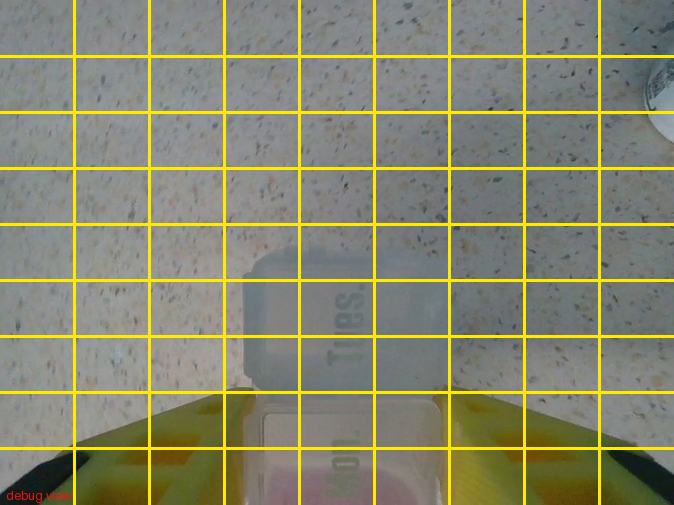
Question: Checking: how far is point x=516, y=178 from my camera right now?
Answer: 0.171 m.

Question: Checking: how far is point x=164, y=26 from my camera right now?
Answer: 0.226 m.

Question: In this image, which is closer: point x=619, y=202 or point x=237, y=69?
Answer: Point x=619, y=202.

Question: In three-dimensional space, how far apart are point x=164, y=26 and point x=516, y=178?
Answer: 0.202 m.

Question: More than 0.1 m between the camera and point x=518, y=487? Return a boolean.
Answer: False

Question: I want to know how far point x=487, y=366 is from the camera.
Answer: 0.162 m.

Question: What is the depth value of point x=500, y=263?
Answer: 0.167 m.

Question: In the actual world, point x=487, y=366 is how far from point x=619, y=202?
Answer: 0.083 m.

